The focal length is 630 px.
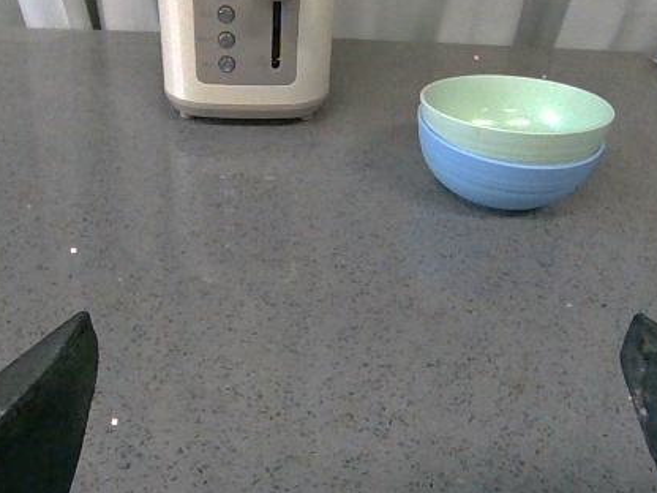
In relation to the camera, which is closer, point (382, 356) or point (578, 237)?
point (382, 356)

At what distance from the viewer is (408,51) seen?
0.768 meters

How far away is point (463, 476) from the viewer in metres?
0.292

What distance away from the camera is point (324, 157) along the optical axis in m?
0.531

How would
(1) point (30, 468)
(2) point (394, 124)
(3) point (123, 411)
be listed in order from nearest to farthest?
(1) point (30, 468)
(3) point (123, 411)
(2) point (394, 124)

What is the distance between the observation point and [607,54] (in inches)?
31.34

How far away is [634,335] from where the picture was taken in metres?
0.102

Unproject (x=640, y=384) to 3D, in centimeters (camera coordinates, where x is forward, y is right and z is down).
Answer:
(10.0, 4.8, 2.1)

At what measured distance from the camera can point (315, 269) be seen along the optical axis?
15.98 inches

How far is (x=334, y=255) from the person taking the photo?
0.419 metres

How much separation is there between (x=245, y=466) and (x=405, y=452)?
74mm

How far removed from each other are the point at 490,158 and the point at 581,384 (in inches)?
6.18

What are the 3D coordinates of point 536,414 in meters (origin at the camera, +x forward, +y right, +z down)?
(0.324, 0.103, 0.083)

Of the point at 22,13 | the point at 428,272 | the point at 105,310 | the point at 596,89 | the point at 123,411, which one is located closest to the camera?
the point at 123,411

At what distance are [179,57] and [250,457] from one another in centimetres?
34.9

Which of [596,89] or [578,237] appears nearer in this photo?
[578,237]

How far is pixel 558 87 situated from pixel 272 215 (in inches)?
9.68

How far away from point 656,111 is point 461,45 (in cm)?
24.9

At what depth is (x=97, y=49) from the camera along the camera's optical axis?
0.717 metres

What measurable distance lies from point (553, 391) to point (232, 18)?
35.8 cm

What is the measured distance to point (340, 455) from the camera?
297 millimetres

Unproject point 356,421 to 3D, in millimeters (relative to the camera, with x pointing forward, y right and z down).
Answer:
(313, 13, 84)

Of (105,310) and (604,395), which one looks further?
(105,310)
